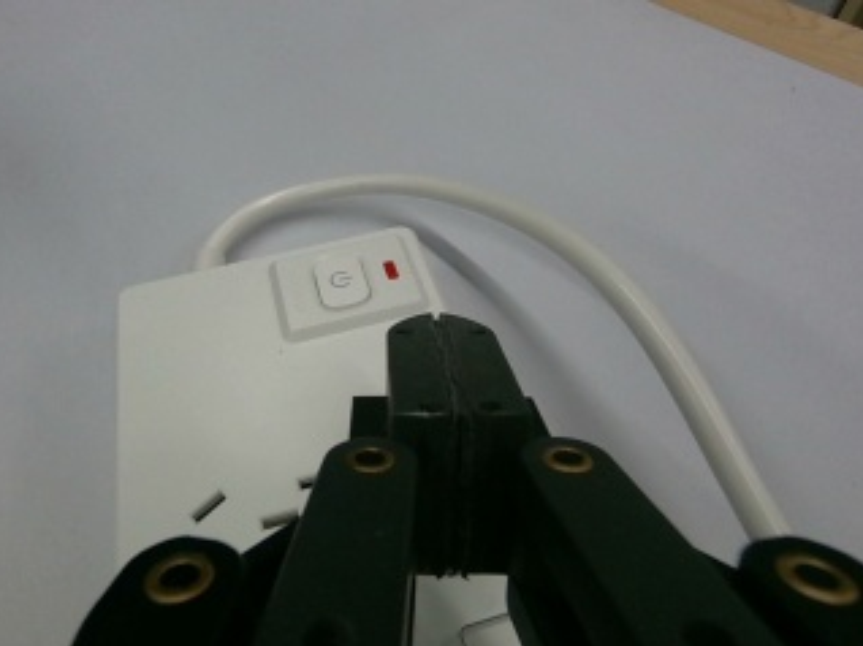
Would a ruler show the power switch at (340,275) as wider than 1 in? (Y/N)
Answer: N
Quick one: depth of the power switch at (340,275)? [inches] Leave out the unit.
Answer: 6.1
